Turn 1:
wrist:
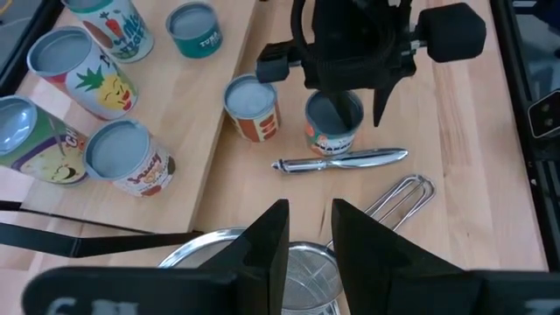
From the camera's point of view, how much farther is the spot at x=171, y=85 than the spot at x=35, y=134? 11.4 centimeters.
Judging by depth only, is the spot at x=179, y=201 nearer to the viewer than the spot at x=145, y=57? Yes.
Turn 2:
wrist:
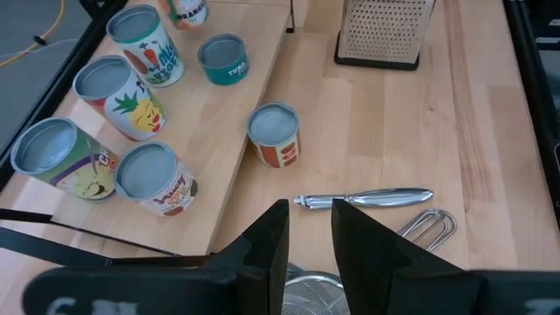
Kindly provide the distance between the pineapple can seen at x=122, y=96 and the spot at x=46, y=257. 18.4 centimeters.
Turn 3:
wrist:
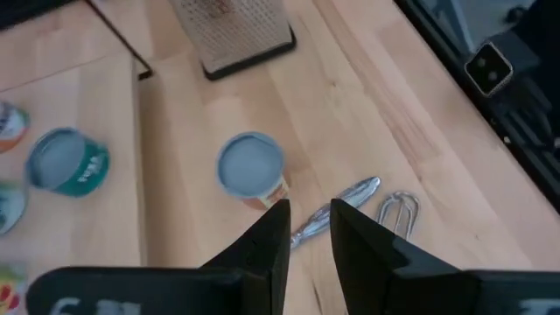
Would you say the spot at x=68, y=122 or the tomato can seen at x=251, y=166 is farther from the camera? The spot at x=68, y=122.
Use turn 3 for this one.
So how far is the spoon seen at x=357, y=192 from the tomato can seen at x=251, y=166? 11.0 centimeters.
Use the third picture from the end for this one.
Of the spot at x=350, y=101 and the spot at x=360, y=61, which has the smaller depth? The spot at x=360, y=61.
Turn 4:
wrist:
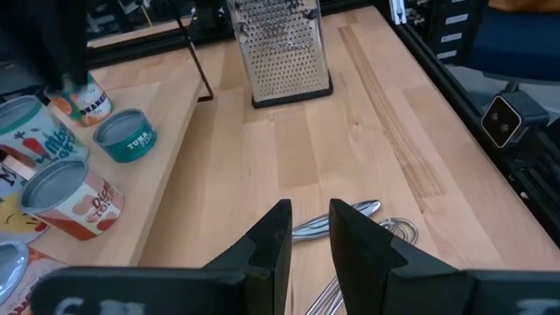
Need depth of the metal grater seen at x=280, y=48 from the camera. 38.1 centimeters.
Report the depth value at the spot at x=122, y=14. 226.3 centimeters.
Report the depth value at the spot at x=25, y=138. 30.3 centimeters.
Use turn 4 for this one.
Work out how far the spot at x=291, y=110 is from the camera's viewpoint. 42.5 centimeters.
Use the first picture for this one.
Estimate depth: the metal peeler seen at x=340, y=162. 34.1 centimeters.
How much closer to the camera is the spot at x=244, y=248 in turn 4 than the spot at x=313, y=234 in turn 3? 20.8 centimeters.
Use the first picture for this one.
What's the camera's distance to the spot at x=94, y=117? 34.3 centimeters.
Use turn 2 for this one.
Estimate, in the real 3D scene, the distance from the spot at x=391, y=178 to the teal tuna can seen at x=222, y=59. 26.9 centimeters.
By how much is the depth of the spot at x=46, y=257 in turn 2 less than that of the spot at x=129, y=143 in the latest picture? 16.6 centimeters.
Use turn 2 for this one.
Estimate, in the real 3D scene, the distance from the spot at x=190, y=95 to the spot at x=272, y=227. 35.1 centimeters.
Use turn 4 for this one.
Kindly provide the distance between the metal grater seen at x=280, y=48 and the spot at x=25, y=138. 31.3 centimeters.
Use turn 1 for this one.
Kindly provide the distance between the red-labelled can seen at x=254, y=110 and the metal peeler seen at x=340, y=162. 12.0 centimeters.
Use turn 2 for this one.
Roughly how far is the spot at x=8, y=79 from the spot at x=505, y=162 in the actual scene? 246.4 centimeters.
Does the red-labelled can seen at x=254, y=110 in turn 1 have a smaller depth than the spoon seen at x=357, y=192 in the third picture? No.
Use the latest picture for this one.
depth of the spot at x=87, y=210 26.6 centimeters.
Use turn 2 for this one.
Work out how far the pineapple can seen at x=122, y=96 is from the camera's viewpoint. 29.7 centimeters.
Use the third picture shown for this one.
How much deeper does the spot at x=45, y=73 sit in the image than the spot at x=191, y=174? 10.0 centimeters.
